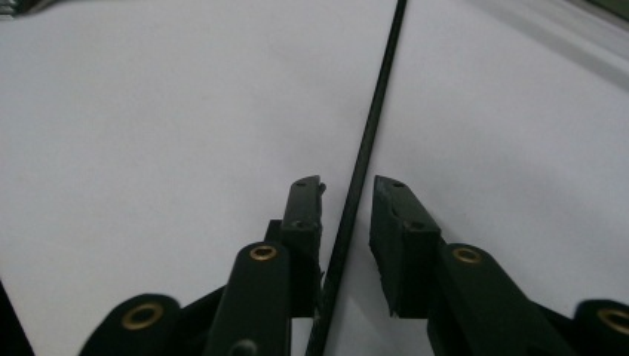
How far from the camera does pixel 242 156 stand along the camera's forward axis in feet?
0.443

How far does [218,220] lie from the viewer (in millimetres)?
124

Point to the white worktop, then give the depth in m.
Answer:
[163, 134], 0.144 m

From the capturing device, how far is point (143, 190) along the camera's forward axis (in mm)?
133

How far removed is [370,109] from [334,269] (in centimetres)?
6.9

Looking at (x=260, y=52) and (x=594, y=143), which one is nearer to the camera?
(x=594, y=143)

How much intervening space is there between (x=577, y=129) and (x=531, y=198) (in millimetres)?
37

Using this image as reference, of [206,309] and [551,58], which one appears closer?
[206,309]

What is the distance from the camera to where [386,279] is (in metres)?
0.082

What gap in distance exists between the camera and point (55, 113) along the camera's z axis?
0.510 feet

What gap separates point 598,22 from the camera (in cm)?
14.6

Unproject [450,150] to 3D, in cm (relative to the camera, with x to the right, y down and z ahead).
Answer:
(5.4, -1.1, 12.7)

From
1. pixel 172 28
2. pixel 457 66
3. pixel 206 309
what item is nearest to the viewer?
pixel 206 309

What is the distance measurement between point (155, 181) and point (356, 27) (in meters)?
0.118

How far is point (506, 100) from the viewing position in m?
0.134

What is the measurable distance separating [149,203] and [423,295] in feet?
0.358

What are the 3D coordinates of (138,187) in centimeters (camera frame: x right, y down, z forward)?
(-7.3, 0.4, 13.4)

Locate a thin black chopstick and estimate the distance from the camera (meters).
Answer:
[364, 149], 0.130 meters

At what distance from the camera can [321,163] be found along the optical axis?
0.130 m
